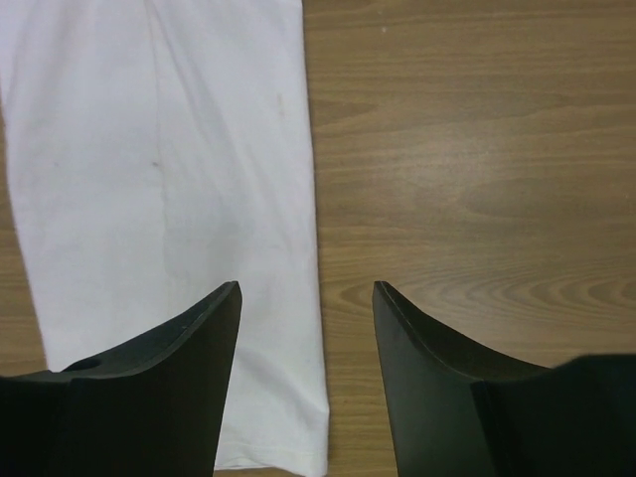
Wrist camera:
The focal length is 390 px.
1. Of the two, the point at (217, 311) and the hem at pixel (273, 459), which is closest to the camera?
The point at (217, 311), by the look of it.
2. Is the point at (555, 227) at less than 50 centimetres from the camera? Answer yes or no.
Yes
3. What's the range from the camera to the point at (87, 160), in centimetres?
Roughly 28 centimetres.
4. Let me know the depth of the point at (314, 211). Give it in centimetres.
Depth: 28 centimetres.
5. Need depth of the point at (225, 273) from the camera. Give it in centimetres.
The depth is 28 centimetres.
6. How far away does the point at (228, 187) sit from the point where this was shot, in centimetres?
28 centimetres from the camera.
